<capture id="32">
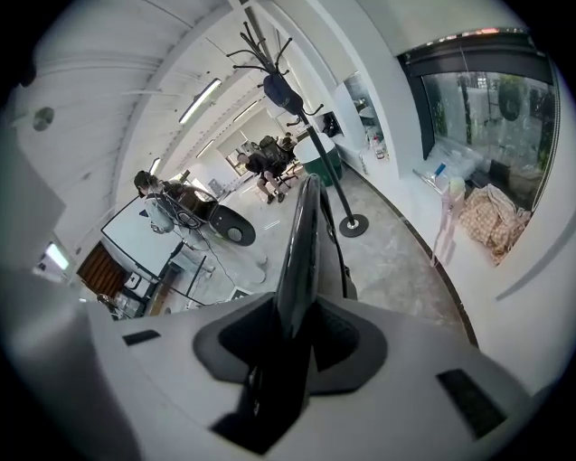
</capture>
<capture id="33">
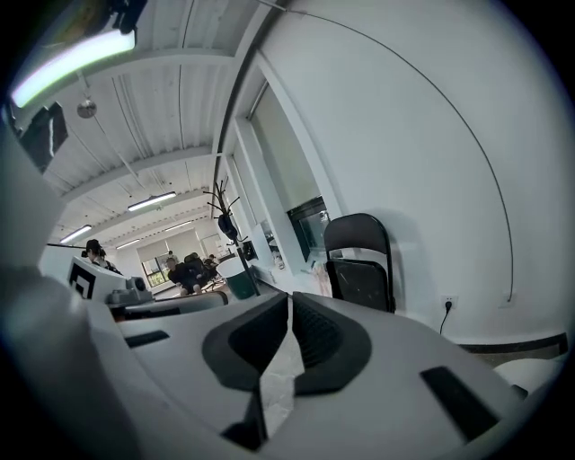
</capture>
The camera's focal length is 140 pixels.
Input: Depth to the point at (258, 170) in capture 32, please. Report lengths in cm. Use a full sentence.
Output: The camera sees the point at (258, 170) in capture 32 at a depth of 273.5 cm.
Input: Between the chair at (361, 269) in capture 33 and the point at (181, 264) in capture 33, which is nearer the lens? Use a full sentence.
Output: Between the point at (181, 264) in capture 33 and the chair at (361, 269) in capture 33, the one more in the foreground is the chair at (361, 269) in capture 33.
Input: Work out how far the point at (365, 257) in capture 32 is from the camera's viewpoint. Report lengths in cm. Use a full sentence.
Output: The camera sees the point at (365, 257) in capture 32 at a depth of 101.0 cm.
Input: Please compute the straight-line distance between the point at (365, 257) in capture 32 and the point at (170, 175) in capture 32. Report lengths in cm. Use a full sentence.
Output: The vector from the point at (365, 257) in capture 32 to the point at (170, 175) in capture 32 has a length of 629.8 cm.
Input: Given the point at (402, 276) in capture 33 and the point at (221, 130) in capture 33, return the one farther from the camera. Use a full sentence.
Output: Measured from the camera, the farther of the point at (402, 276) in capture 33 and the point at (221, 130) in capture 33 is the point at (221, 130) in capture 33.
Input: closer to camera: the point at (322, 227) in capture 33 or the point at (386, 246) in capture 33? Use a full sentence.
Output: Of the point at (322, 227) in capture 33 and the point at (386, 246) in capture 33, nearest the camera position is the point at (386, 246) in capture 33.
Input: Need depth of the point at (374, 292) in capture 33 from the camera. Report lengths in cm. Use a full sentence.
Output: The point at (374, 292) in capture 33 is at a depth of 61.9 cm.
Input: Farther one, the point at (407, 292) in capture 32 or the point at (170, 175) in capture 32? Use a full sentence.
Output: Looking at the point at (407, 292) in capture 32 and the point at (170, 175) in capture 32, the one further back is the point at (170, 175) in capture 32.
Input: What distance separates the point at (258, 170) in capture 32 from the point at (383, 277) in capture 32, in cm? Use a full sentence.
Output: The direct distance between the point at (258, 170) in capture 32 and the point at (383, 277) in capture 32 works out to 282.9 cm.
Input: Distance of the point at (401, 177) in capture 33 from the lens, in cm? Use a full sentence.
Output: The scene depth at the point at (401, 177) in capture 33 is 48.4 cm.
